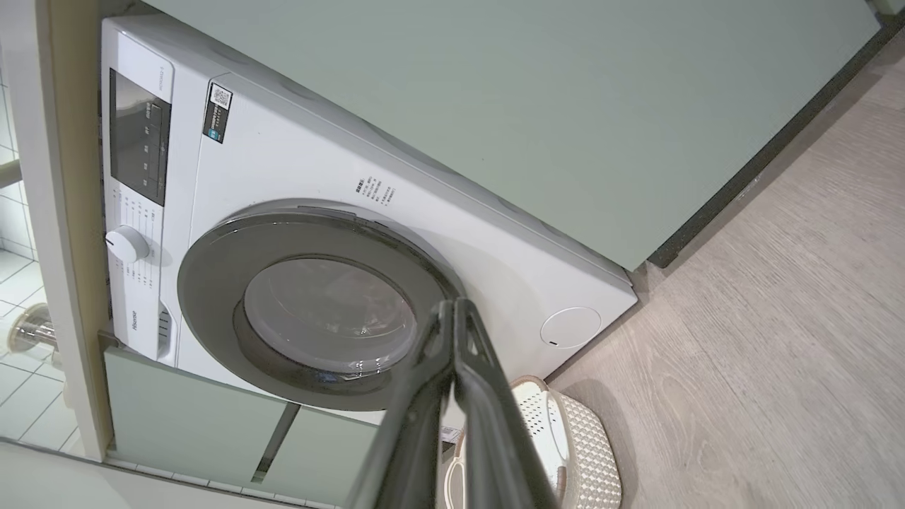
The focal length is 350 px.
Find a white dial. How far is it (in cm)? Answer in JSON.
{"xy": [127, 244], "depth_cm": 50.9}
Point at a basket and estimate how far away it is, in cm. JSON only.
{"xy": [563, 425], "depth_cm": 51.2}
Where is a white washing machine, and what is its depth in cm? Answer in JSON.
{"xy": [297, 232], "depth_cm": 46.1}
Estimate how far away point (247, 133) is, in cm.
41.7
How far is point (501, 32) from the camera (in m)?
0.36
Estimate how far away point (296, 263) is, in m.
0.54
